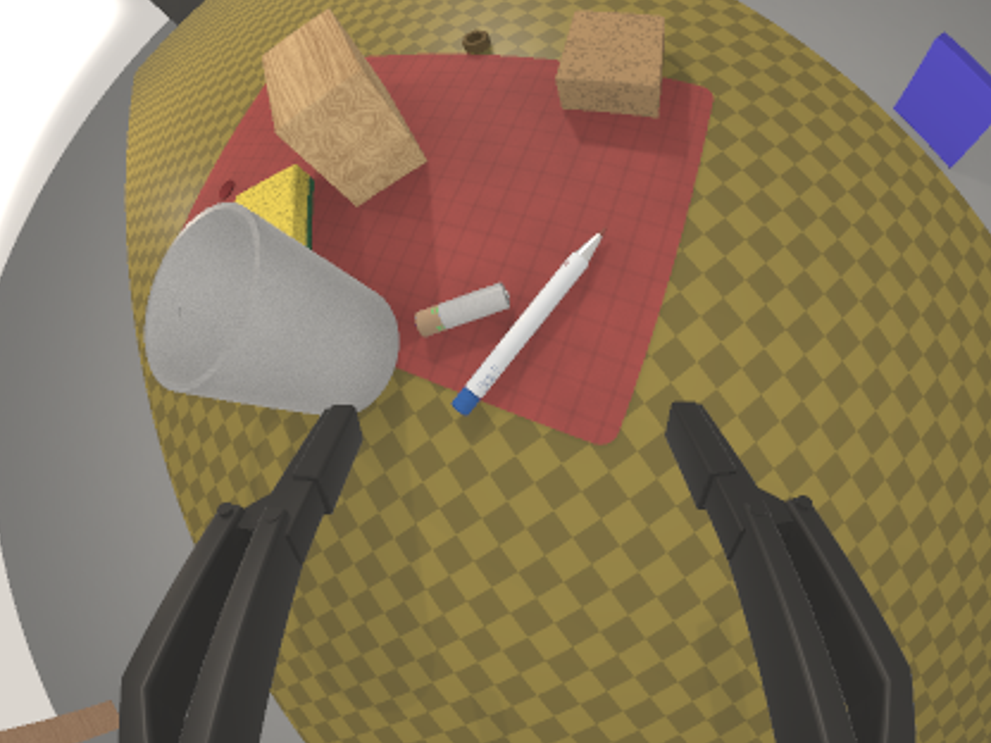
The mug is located 96 mm from the end effector's fingertips.
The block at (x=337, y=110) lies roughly 190 mm from the fingertips.
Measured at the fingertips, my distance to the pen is 86 mm.
